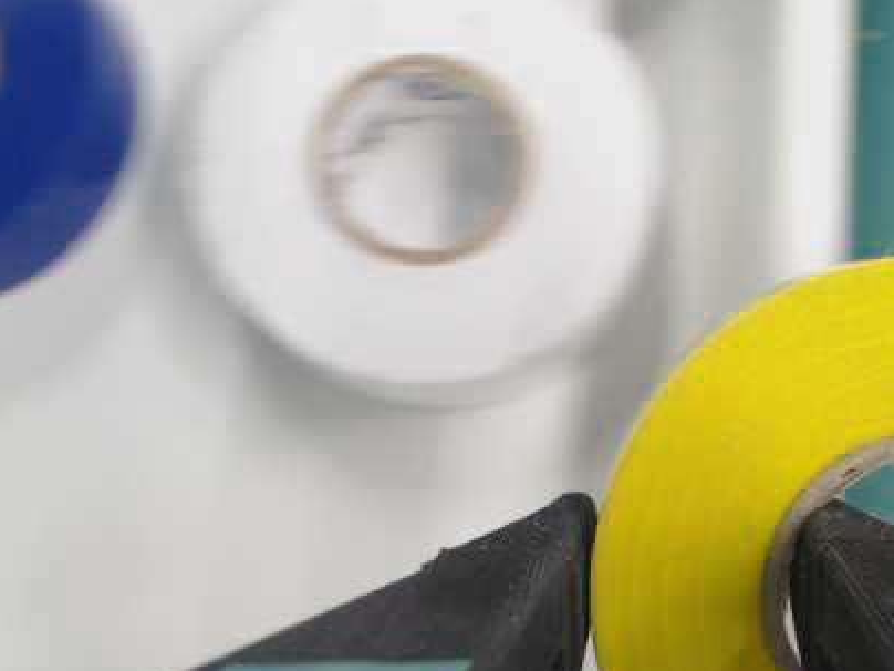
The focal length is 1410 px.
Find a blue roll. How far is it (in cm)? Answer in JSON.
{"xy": [45, 122], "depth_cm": 23.3}
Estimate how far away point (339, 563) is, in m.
0.239
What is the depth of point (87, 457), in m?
0.243
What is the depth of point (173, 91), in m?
0.255
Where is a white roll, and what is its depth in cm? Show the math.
Location: (425, 169)
Endpoints: (260, 18), (595, 327)
Span in pixels = sqrt((595 - 260)^2 + (327 - 18)^2) = 456 px
Physical span ≈ 7.7 cm
Distance = focal length * physical span / span in pixels = 1410 * 7.7 / 456 = 23.8 cm
